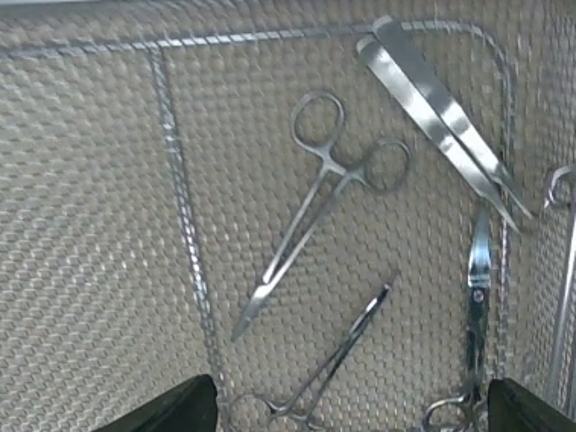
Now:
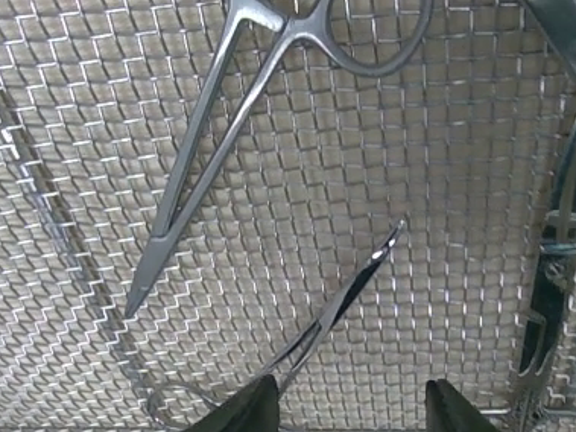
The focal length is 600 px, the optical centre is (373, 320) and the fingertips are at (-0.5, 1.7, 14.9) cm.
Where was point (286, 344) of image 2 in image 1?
[325, 359]
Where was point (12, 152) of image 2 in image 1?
[187, 242]
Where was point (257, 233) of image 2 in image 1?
[318, 283]
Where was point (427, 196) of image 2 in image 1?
[409, 257]
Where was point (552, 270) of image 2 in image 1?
[477, 296]
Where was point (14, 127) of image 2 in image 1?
[193, 227]
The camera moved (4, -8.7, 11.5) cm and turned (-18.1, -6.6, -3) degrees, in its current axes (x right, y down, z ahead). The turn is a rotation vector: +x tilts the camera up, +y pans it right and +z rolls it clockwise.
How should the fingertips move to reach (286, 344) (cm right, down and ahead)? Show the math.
Same point in image 1: (325, 359)
Lens distortion: small
Corrected for the turn = (325, 359) rotated by (18.1, 6.6, 3) degrees = (397, 165)
Shift in y = 165 - 344 = -179 px
Pixels from centre = 165 - 320 = -155 px
Depth = (focal length · move down - pixels from centre · move ahead) / shift = (600 · (-8.7) - (-155) · 11.5) / (-179) = (-5220 - (-1782.5)) / (-179) = -3437.5 / (-179) = 19.2 cm
Right of the camera = (x - centre x) · depth / focal length = (286 - 373) · 19.2 / 600 = -2.8 cm
Down from the camera = (y - centre y) · depth / focal length = (344 - 320) · 19.2 / 600 = 0.8 cm
From the fingertips = (right, down, depth) - fingertips = (-2.8, 0.8, 19.2) - (-0.5, 1.7, 14.9) = (-2.3, -0.9, 4.3) cm
Between the fingers? no
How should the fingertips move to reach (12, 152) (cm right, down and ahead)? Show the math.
Same point in image 1: (187, 242)
Lens distortion: small
Corrected for the turn = (187, 242) rotated by (18.1, 6.6, 3) degrees = (256, 30)
Shift in x = 256 - 12 = 244 px
Pixels from centre = 256 - 373 = -117 px
Depth = (focal length · move right - pixels from centre · move ahead) / shift = (600 · 4 - (-117) · 11.5) / 244 = (2400 - (-1345.5)) / 244 = 3745.5 / 244 = 15.4 cm
Right of the camera ≈ -9.4 cm
Down from the camera ≈ -4.4 cm
From the fingertips = (right, down, depth) - fingertips = (-9.4, -4.4, 15.4) - (-0.5, 1.7, 14.9) = (-8.9, -6.1, 0.5) cm
Between the fingers? no
